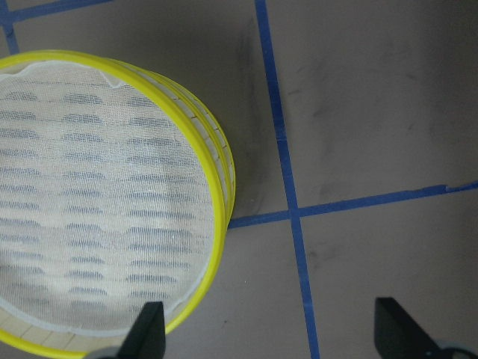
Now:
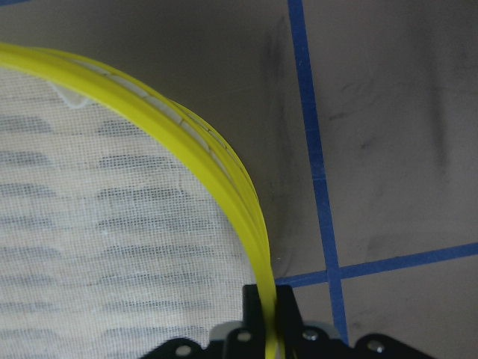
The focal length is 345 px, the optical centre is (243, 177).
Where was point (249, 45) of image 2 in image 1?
[227, 39]
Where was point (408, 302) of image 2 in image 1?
[353, 236]
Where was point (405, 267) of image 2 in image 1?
[350, 208]
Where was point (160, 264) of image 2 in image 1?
[160, 185]
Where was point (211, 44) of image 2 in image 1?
[200, 39]
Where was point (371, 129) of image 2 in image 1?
[320, 101]
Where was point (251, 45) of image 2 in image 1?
[229, 39]
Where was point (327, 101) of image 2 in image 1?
[286, 80]
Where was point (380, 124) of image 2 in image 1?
[327, 98]
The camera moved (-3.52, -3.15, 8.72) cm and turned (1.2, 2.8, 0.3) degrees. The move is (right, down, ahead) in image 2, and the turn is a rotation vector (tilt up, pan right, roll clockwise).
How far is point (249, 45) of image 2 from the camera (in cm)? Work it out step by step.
In image 1: (227, 39)
Lens distortion: small
Corrected for the turn = (227, 39) rotated by (-1.2, -2.8, -0.3) degrees = (210, 47)
Disparity in x = 210 - 249 = -39 px
Pixels from centre = 210 - 243 = -33 px
Depth = (focal length * move right - pixels from centre * move ahead) / disparity = (345 * (-3.52) - (-33) * 8.72) / (-39) = (-1214.4 - (-287.76)) / (-39) = -926.64 / (-39) = 23.8 cm
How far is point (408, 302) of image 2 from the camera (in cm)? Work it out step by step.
In image 1: (353, 236)
Lens distortion: small
Corrected for the turn = (353, 236) rotated by (-1.2, -2.8, -0.3) degrees = (335, 242)
Disparity in x = 335 - 408 = -73 px
Pixels from centre = 335 - 243 = 92 px
Depth = (focal length * move right - pixels from centre * move ahead) / disparity = (345 * (-3.52) - 92 * 8.72) / (-73) = (-1214.4 - 802.24) / (-73) = -2016.64 / (-73) = 27.6 cm
